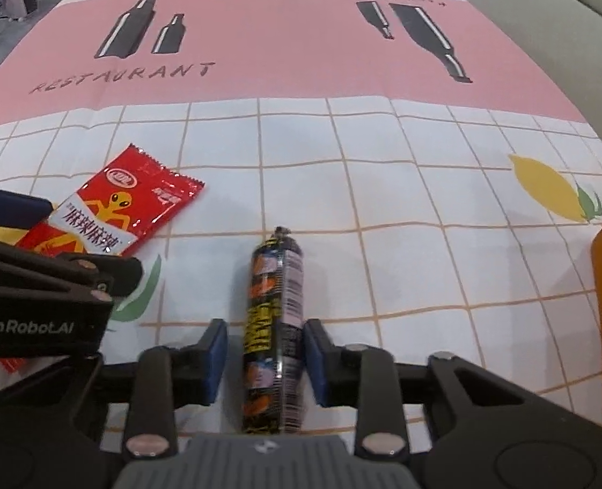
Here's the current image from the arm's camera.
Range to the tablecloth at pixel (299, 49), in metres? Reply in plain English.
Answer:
The tablecloth at pixel (299, 49) sits about 0.321 metres away.
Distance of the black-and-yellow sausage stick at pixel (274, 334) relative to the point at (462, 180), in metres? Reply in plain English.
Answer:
0.165 metres or so.
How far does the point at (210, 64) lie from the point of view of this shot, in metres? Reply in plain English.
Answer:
I'd estimate 0.298 metres.
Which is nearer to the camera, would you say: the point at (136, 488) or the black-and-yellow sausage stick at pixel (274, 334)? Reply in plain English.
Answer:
The point at (136, 488) is the nearer one.
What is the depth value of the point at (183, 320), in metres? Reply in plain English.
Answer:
Roughly 0.170 metres.
